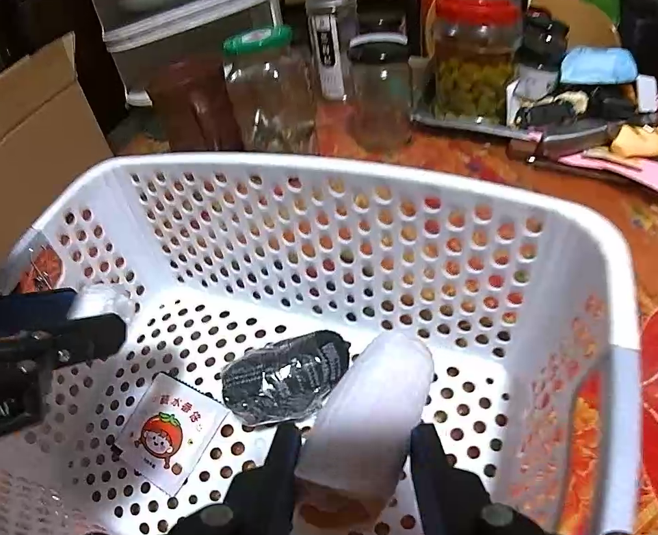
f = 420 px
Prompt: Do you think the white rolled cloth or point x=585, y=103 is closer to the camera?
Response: the white rolled cloth

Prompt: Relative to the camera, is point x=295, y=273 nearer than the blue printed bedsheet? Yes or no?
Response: This photo doesn't show any blue printed bedsheet.

